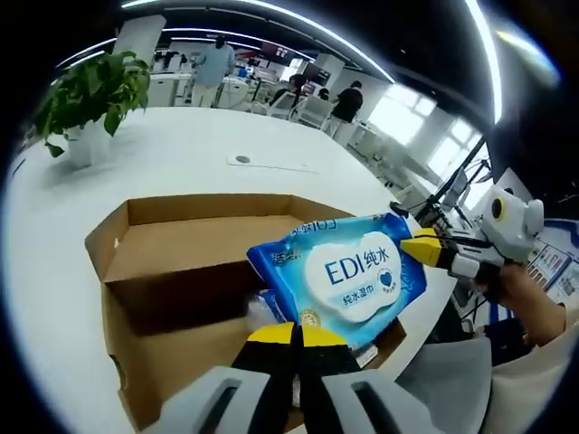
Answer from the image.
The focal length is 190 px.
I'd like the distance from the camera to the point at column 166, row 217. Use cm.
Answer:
23.6 centimetres
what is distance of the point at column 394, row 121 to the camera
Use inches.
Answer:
147.9 inches
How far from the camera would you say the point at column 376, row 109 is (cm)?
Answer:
399.1 centimetres
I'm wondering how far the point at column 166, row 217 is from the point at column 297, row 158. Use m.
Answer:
0.486 metres
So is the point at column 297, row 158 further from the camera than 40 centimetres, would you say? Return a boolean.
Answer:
True
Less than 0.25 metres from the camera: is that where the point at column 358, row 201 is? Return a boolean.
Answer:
False
